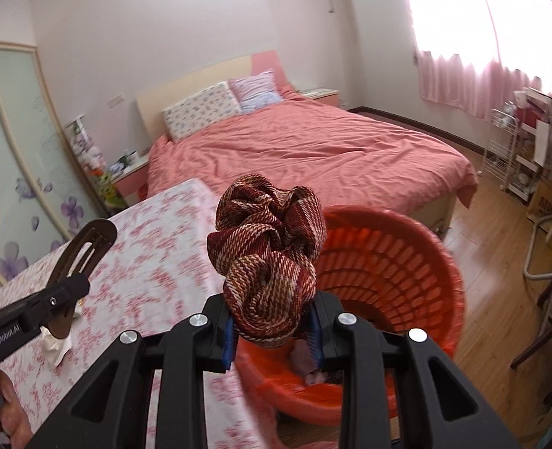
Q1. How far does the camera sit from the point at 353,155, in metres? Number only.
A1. 0.951

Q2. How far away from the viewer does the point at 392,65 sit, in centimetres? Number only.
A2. 194.5

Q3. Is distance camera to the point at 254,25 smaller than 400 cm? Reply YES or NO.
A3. YES.

